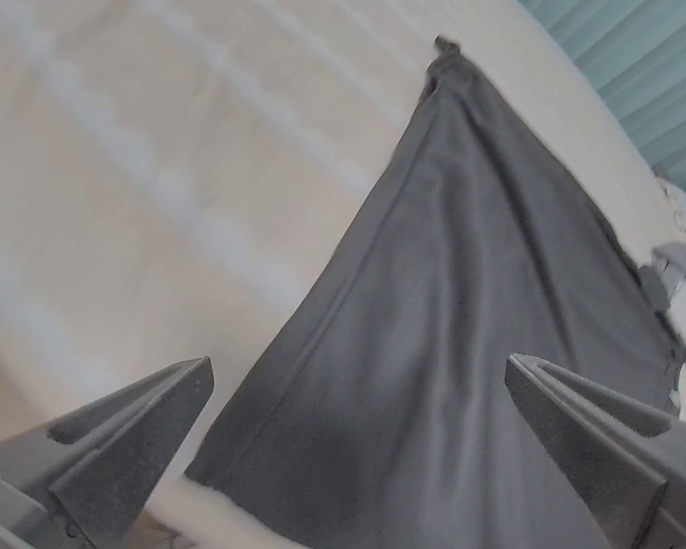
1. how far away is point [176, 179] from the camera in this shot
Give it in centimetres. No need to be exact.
The camera is 12 centimeters from point [176, 179].
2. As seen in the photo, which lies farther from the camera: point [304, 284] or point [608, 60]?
Point [608, 60] lies farther out.
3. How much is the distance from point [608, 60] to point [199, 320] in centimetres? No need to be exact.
roughly 178 centimeters
